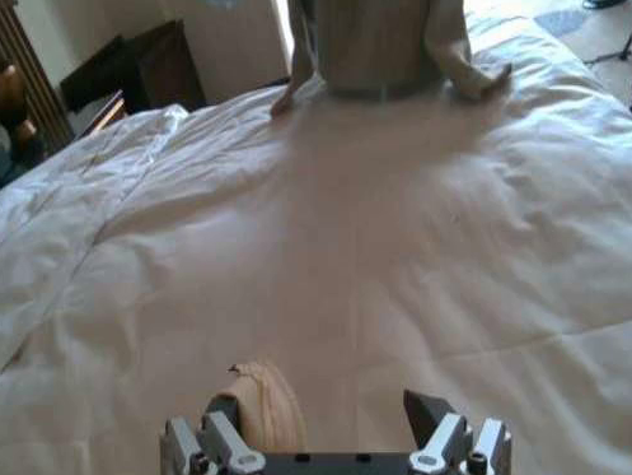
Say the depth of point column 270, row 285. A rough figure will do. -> 24 inches.
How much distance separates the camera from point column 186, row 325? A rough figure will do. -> 24 inches.
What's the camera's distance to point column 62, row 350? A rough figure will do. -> 26 inches.
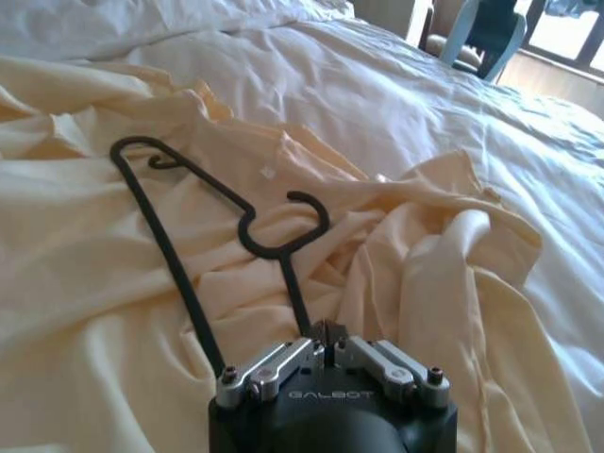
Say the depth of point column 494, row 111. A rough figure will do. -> 32 inches.
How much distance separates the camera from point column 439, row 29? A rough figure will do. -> 117 inches.
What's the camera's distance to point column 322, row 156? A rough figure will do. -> 16 inches.
